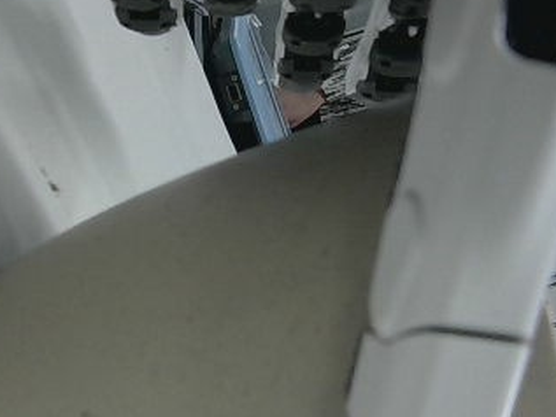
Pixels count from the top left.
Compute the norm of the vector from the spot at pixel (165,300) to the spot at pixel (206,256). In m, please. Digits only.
0.011
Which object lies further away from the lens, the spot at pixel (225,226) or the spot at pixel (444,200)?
spot at pixel (225,226)
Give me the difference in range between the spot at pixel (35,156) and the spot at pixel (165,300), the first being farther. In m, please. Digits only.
0.080
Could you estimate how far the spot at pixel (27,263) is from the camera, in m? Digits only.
0.162
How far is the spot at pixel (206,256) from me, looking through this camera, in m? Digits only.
0.142
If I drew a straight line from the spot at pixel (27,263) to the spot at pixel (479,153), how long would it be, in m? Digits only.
0.106
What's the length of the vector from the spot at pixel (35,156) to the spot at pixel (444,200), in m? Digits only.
0.160
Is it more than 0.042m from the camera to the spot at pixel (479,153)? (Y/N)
Y
